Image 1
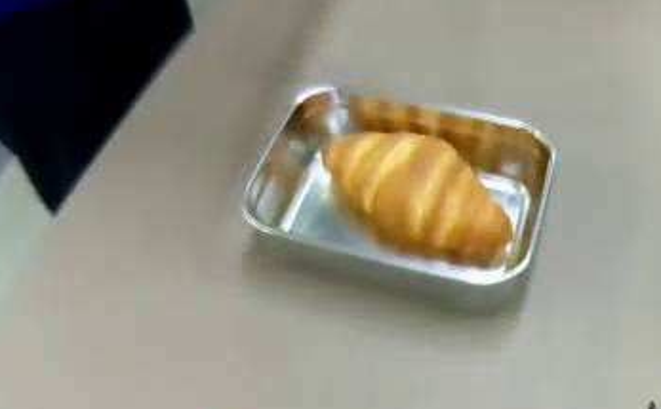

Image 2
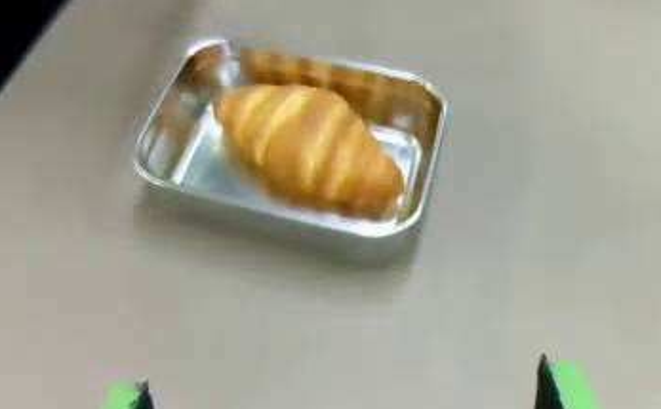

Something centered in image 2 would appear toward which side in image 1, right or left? right
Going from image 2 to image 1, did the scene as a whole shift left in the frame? no
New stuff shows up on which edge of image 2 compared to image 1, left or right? right
